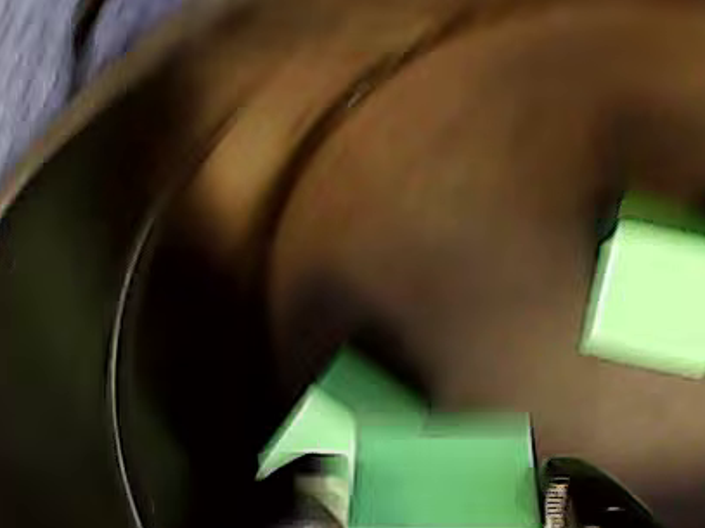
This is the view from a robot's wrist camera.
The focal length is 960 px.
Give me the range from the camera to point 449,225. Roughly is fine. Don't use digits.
Seven inches.
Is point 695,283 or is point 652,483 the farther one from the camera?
Point 652,483.
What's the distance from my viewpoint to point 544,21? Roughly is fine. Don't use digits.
Six inches.
